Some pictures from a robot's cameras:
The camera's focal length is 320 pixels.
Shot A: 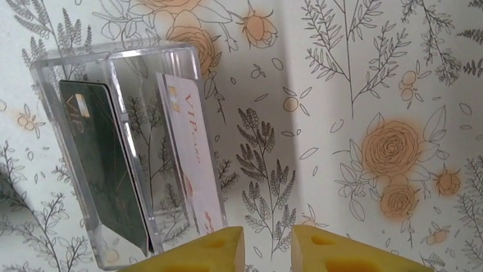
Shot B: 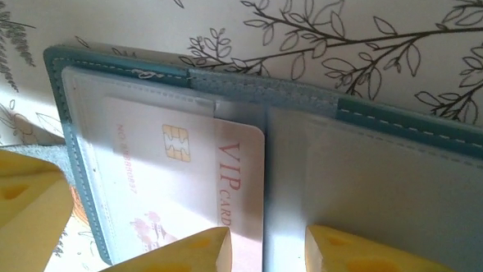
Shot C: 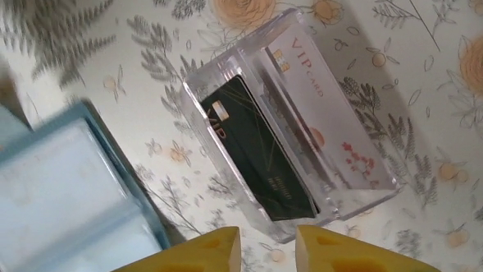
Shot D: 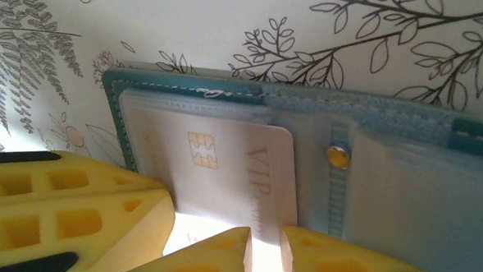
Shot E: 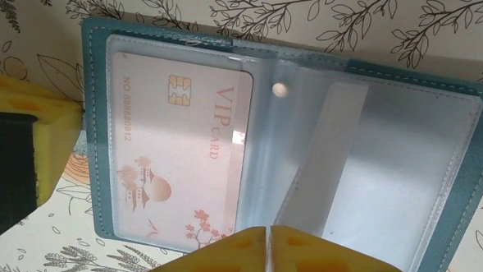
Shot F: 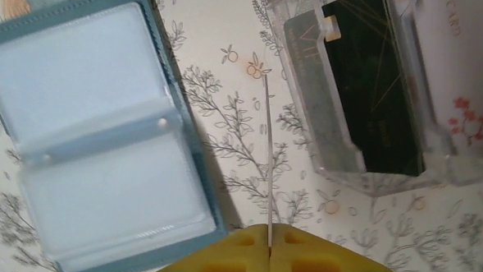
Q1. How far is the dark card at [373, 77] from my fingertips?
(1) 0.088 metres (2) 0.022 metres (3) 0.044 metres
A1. (1)

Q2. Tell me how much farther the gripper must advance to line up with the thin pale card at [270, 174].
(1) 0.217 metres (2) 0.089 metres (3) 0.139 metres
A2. (2)

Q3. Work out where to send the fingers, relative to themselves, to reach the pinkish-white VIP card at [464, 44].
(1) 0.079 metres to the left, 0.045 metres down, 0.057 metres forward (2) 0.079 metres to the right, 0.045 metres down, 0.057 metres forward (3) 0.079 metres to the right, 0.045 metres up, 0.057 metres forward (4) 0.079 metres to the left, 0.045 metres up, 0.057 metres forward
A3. (3)

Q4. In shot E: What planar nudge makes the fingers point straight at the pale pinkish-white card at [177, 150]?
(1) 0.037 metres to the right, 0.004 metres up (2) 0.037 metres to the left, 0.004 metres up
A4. (2)

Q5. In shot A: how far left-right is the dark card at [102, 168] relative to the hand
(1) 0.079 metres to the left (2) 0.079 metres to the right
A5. (1)

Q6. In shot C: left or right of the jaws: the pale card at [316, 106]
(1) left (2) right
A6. (2)

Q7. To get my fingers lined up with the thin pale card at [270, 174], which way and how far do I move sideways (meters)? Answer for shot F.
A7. 0.003 metres to the right

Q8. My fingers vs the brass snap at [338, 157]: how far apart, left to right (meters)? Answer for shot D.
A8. 0.016 metres to the right

